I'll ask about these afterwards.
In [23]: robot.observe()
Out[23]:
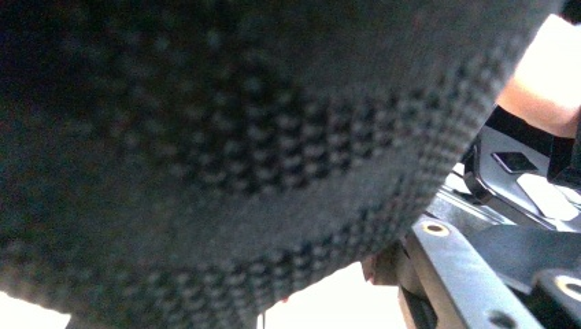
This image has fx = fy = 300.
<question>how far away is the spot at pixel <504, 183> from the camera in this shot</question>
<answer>around 68.5 cm</answer>
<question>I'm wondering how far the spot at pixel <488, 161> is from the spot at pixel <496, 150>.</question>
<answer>around 7.8 cm</answer>
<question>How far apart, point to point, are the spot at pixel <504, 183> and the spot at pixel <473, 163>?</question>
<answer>around 7.9 cm</answer>
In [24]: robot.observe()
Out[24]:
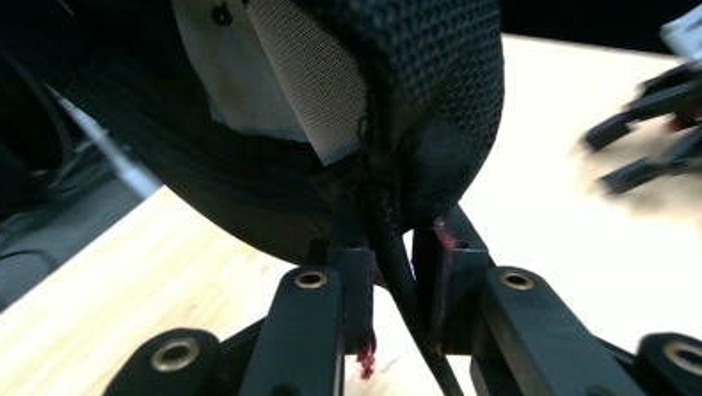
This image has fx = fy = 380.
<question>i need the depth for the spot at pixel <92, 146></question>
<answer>around 173.5 cm</answer>
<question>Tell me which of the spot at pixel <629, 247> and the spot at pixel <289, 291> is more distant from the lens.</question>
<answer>the spot at pixel <629, 247></answer>
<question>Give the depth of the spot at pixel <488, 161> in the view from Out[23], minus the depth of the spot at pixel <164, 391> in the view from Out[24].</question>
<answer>68.3 cm</answer>
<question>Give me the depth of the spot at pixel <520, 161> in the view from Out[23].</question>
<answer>around 76.7 cm</answer>
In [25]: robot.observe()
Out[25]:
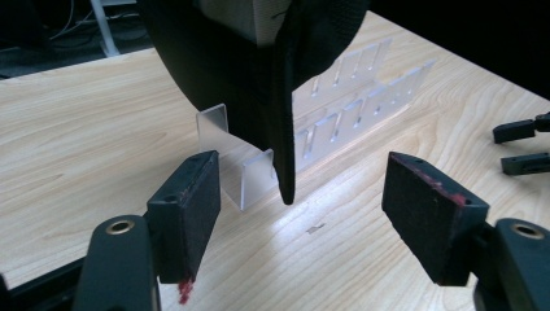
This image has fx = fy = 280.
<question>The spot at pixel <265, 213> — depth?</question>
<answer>around 25.1 cm</answer>
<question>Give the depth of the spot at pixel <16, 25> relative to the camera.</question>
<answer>around 111.9 cm</answer>
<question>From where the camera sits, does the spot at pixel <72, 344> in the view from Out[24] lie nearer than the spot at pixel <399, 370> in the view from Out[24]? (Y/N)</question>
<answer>N</answer>
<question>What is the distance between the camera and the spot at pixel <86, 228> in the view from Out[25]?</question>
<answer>around 22.1 cm</answer>
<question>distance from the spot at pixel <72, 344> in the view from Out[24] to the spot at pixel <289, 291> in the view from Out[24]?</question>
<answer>around 38.5 cm</answer>
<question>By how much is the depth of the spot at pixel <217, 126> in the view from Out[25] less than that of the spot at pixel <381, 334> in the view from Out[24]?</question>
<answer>4.4 cm</answer>
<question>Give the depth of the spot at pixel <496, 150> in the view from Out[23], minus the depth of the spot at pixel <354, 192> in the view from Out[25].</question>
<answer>50.2 cm</answer>
